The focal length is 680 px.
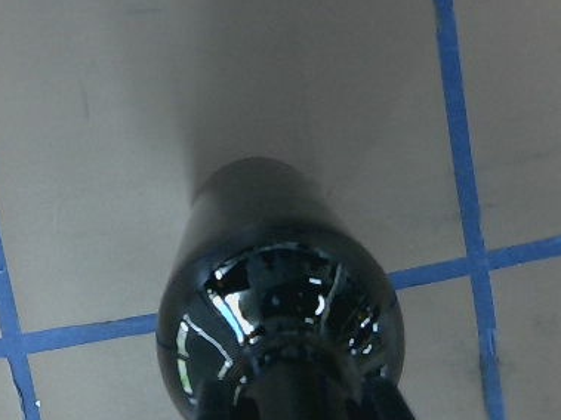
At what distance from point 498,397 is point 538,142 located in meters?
0.139

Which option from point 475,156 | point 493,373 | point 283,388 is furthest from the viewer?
point 493,373

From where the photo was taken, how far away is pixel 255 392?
153 millimetres

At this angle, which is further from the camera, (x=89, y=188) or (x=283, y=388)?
(x=89, y=188)

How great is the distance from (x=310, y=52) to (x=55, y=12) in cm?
12.4

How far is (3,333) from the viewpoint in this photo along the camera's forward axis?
347 millimetres

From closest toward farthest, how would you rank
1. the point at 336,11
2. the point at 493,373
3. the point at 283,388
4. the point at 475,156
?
the point at 283,388 < the point at 336,11 < the point at 475,156 < the point at 493,373

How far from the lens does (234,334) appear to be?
181 mm

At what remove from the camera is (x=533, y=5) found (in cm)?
34.0

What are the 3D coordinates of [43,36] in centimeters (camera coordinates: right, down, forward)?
(-11.3, -8.3, 31.9)

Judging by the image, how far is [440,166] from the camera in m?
0.352

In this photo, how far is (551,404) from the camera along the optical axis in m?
0.385

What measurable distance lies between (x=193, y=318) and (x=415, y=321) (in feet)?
0.671

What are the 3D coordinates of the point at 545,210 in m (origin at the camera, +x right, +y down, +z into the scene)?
(0.137, 0.000, 0.363)

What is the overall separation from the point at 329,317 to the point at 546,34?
0.760 ft

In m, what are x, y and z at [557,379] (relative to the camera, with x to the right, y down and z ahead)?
(0.149, 0.091, 0.383)

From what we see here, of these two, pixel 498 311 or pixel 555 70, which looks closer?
pixel 555 70

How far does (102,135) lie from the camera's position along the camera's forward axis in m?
0.331

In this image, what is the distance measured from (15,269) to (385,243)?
0.188 metres

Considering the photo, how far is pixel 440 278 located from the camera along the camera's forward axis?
364 mm

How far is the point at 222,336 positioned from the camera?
7.20 inches

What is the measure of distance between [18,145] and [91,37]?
64 mm

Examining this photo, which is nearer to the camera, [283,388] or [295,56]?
[283,388]
